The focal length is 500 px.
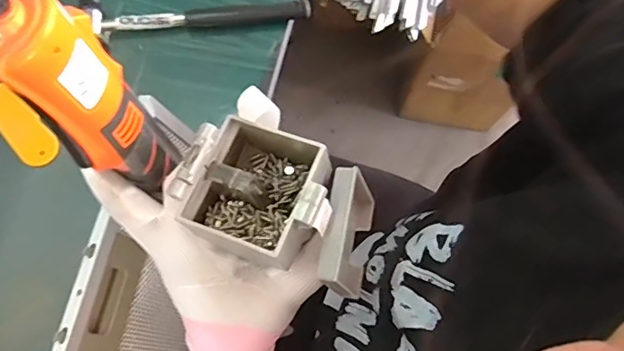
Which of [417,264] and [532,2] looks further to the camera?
[532,2]

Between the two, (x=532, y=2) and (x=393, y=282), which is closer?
(x=393, y=282)

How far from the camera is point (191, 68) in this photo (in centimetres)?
57.0

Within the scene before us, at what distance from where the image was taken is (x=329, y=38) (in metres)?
1.300

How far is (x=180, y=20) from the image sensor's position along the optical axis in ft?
1.754

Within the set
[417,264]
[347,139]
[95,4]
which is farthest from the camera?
[347,139]

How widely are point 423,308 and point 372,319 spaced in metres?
0.058

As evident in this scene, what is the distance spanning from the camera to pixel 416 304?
329 mm

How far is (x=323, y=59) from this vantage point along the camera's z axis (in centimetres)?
131.8

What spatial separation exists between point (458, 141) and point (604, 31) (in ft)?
3.113

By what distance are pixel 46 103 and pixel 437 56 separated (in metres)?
0.901

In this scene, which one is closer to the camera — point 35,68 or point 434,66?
point 35,68

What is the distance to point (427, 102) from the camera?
117.0 cm

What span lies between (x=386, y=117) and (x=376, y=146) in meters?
0.080

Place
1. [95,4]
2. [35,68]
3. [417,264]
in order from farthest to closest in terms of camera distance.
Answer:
[95,4], [417,264], [35,68]

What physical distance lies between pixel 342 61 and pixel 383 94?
13.8 cm

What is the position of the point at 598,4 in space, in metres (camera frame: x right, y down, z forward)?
(0.189, -0.113, 0.332)

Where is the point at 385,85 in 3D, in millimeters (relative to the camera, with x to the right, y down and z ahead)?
(193, -238, 1331)

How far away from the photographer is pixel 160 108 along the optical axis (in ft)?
1.203

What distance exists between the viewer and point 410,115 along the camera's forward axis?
1.268 meters

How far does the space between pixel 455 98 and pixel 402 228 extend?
2.630ft

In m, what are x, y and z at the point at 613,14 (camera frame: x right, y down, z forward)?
(0.189, -0.101, 0.315)

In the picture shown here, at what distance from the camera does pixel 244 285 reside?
0.286 metres
